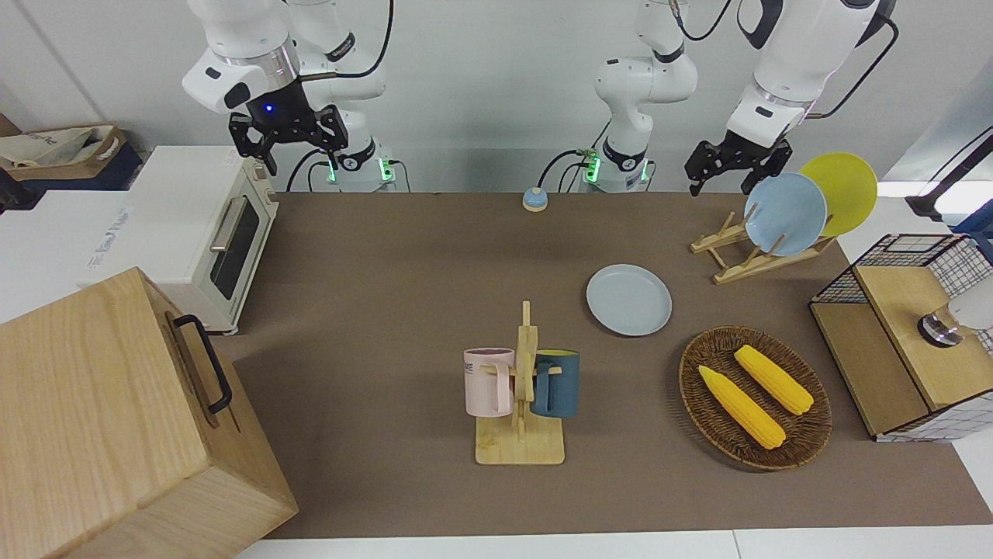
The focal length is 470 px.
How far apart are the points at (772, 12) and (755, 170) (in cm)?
23.7
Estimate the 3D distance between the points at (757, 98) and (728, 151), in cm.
10.3
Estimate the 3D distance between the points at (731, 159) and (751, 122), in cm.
12.1
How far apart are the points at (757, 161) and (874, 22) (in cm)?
20.7
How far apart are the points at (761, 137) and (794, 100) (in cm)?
5.9
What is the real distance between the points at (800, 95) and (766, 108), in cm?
3.9
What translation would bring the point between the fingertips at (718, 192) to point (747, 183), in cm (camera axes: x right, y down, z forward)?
4.3, -1.2, -1.1
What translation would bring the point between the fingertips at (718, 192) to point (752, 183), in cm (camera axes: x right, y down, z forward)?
4.4, -1.0, -2.4
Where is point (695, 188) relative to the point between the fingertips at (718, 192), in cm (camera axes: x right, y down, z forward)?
-5.0, -0.2, -2.5
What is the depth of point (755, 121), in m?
0.613
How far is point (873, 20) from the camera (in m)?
0.599
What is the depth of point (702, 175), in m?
0.758
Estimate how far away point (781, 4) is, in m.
0.574
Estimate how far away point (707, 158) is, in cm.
72.1
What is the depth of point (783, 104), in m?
0.610
